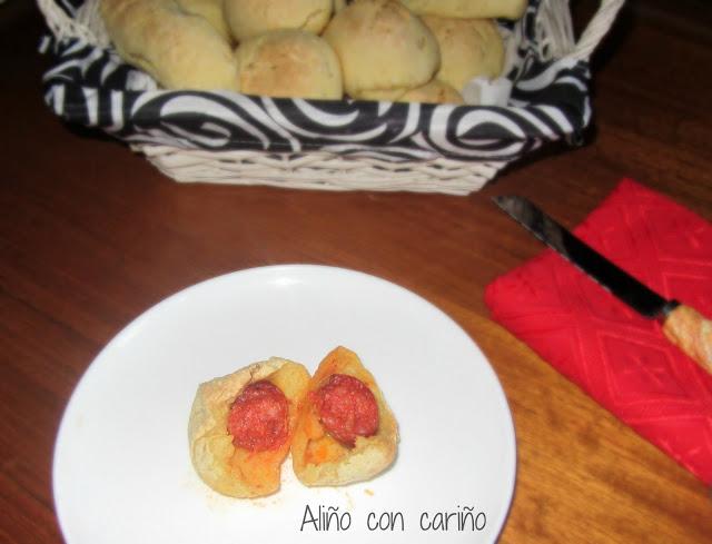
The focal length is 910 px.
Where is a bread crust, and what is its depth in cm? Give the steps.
Pixel: (326, 448)
Opposite edges: (336, 485), (350, 350)
Size in pixels = sqrt((350 - 336)^2 + (485 - 350)^2) = 136 px
True size: about 5.5 cm
Depth = focal length * true size / size in pixels = 910 * 5.5 / 136 = 36.8 cm
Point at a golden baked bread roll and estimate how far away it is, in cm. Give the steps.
Pixel: (246, 426)
Opposite edges: (215, 490), (279, 358)
Size in pixels = sqrt((279 - 215)^2 + (490 - 358)^2) = 147 px
True size: about 6.0 cm
Depth = focal length * true size / size in pixels = 910 * 6.0 / 147 = 37.1 cm
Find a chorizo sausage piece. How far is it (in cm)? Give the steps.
Pixel: (259, 417)
Opposite edges: (250, 451), (268, 382)
Size in pixels = sqrt((268 - 250)^2 + (451 - 382)^2) = 71 px
True size: about 2.9 cm
Depth = focal length * true size / size in pixels = 910 * 2.9 / 71 = 37.2 cm
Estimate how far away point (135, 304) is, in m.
0.466
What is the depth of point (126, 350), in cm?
40.4
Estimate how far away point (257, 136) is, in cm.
44.0
